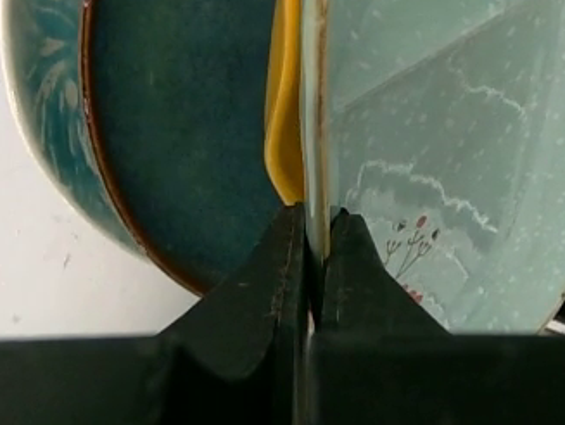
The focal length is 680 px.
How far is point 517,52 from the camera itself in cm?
17.4

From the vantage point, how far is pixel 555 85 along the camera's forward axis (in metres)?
0.187

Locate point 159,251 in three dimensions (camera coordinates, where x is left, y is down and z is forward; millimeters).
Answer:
(37, 11, 215)

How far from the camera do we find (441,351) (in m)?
0.034

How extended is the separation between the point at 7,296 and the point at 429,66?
14.41 inches

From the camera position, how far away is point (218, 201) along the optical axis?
228 millimetres

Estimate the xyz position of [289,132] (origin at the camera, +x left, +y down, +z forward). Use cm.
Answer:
(-0.2, -2.1, 17.5)

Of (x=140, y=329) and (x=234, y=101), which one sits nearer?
(x=234, y=101)

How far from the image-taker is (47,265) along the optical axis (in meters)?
0.461

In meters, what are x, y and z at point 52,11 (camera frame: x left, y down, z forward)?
(0.066, -0.059, 0.200)

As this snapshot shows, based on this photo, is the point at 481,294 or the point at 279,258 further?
the point at 481,294

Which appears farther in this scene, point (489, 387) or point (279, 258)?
point (279, 258)

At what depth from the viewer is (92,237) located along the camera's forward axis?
481 mm

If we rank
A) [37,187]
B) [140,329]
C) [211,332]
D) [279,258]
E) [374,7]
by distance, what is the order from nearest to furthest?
[211,332], [279,258], [374,7], [37,187], [140,329]

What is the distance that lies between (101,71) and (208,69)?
42 mm

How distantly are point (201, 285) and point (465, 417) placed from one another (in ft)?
0.661

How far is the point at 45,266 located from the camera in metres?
0.461

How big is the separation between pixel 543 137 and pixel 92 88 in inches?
5.05

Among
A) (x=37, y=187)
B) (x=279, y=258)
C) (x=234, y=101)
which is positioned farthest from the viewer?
(x=37, y=187)

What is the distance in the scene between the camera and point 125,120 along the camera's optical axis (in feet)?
0.637

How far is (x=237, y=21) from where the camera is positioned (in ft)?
0.705

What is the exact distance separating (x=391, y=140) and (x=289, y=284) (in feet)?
0.216

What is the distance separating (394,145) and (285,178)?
0.035 m
